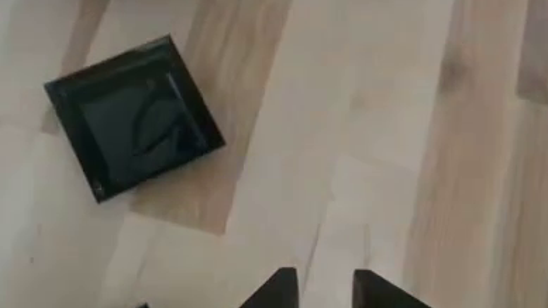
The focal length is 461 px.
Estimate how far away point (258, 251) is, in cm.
21.7
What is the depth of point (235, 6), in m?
0.242
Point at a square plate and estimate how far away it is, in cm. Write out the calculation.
Location: (135, 117)
Opposite edges: (71, 144), (196, 87)
Size in the image = √((196 - 71)² + (144 - 87)²) = 137 px
Physical size ≈ 6.2 cm
Depth = focal length · physical size / size in the image = 461 · 6.2 / 137 = 20.9 cm
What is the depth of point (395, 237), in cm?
22.5
